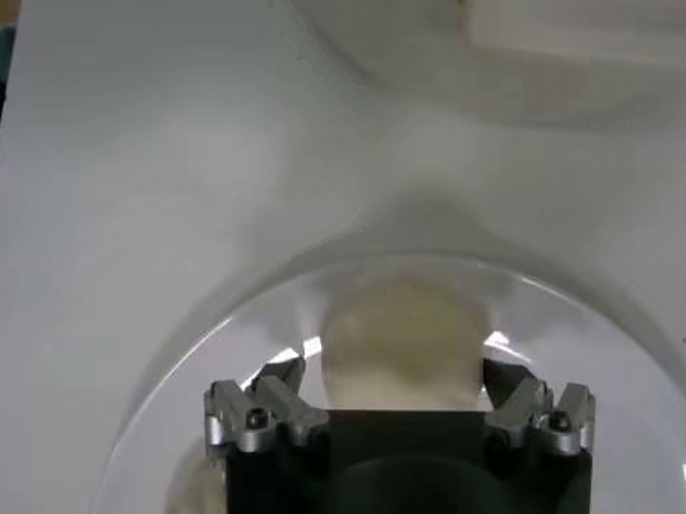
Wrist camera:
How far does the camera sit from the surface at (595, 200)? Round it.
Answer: Approx. 25 centimeters
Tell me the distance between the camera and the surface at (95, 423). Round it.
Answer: Approx. 25 centimeters
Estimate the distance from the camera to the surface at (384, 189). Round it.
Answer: Approx. 26 centimeters
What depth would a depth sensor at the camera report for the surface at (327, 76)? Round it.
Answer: Approx. 27 centimeters
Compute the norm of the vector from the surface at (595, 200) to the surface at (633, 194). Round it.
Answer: Approx. 2 centimeters
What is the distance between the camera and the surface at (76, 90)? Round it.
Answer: Approx. 28 centimeters
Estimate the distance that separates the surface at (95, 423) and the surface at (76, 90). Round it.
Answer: Approx. 19 centimeters
